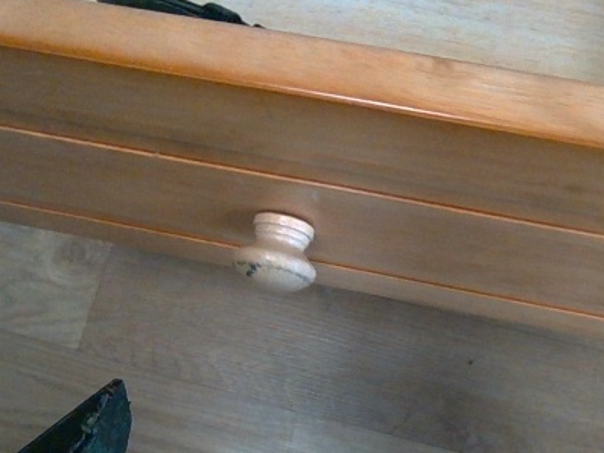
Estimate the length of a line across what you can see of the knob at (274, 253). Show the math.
Physical span: about 2.2 cm
Edge pixels: (274, 213), (274, 291)
Apparent span = 291 - 213 = 78 px
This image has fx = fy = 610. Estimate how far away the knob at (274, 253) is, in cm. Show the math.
Distance from the camera = focal length * physical span / apparent span = 610 * 2.2 / 78 = 17.2 cm
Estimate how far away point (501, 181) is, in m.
0.131
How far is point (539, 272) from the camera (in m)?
0.178
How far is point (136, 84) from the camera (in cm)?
12.5
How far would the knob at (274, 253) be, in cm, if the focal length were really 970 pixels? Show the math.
Distance from the camera = focal length * physical span / apparent span = 970 * 2.2 / 78 = 27.4 cm
